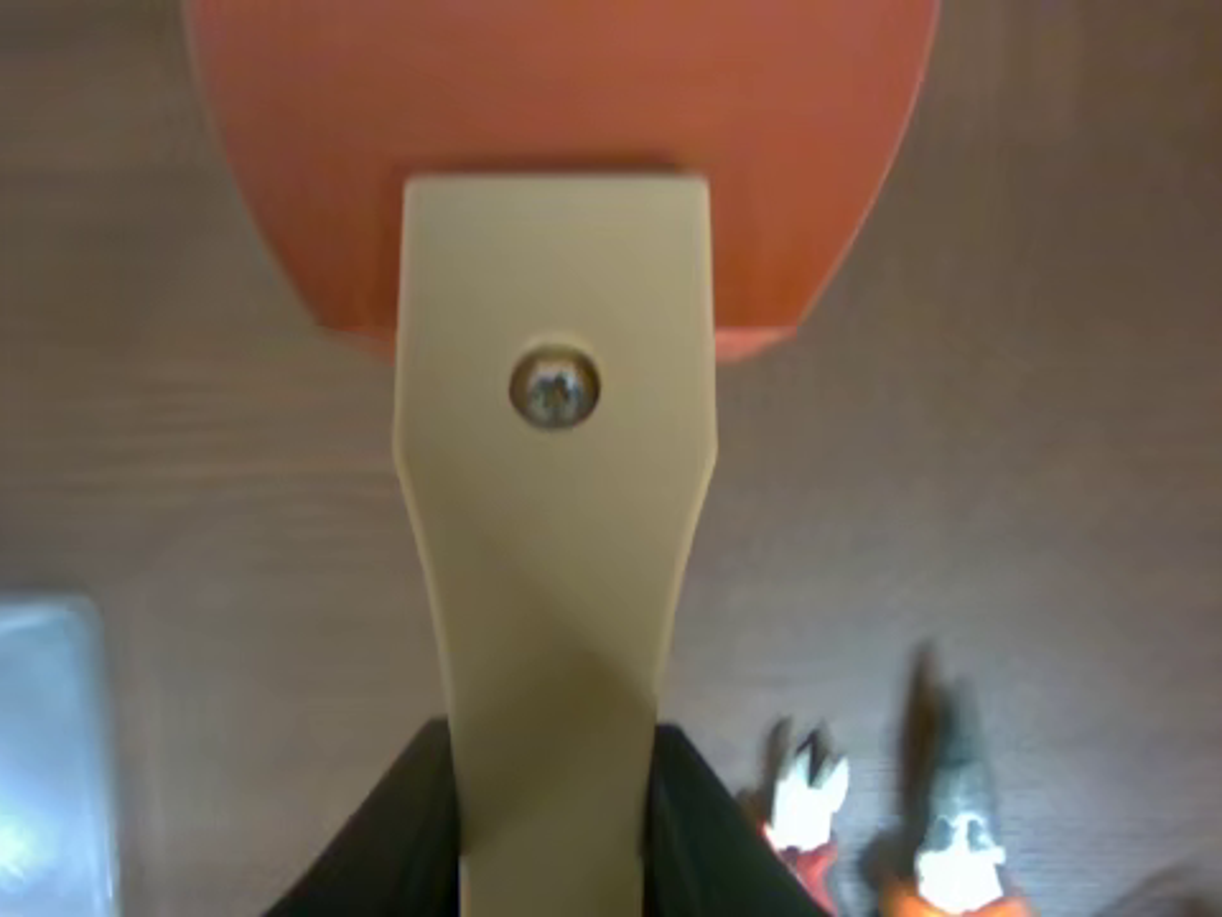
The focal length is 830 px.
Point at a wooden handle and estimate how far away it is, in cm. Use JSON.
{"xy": [561, 263], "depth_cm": 8.0}
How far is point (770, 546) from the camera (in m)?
0.254
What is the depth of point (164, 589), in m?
0.260
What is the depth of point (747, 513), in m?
0.253
